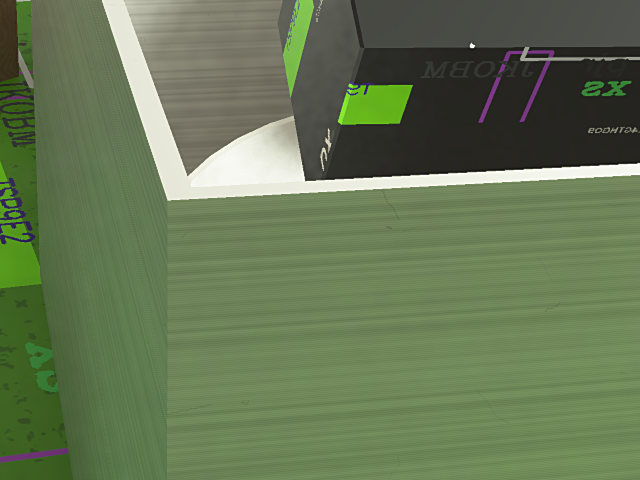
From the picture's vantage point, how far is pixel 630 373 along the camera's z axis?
1.138ft

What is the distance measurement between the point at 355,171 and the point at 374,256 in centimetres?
11.9

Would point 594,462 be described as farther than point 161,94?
No

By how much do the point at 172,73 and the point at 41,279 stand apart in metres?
0.107

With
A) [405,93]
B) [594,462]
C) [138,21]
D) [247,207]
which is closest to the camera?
[247,207]

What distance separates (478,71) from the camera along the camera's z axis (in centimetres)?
41.2

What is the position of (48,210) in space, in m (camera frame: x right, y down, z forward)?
(-0.104, -0.011, 0.665)

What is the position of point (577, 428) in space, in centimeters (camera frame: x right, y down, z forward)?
(5.2, 3.8, 35.0)

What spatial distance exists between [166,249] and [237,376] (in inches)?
1.18

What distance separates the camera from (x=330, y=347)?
329 millimetres

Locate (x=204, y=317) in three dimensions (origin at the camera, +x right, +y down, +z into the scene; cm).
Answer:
(-2.1, 1.4, 32.0)

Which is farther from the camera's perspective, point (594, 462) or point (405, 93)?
point (405, 93)

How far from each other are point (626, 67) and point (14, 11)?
0.588 m

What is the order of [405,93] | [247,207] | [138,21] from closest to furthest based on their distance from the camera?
[247,207] < [405,93] < [138,21]

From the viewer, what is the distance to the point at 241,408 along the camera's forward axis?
331mm

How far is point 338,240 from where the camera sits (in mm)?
319

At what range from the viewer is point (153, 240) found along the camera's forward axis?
33.3cm

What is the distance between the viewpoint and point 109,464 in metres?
0.461

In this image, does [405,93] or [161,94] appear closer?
[405,93]

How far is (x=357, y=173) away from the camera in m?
0.440

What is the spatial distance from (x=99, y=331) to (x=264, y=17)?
27.9cm

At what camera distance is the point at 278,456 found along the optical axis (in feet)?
1.107

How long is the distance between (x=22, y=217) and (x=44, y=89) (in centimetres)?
17.1
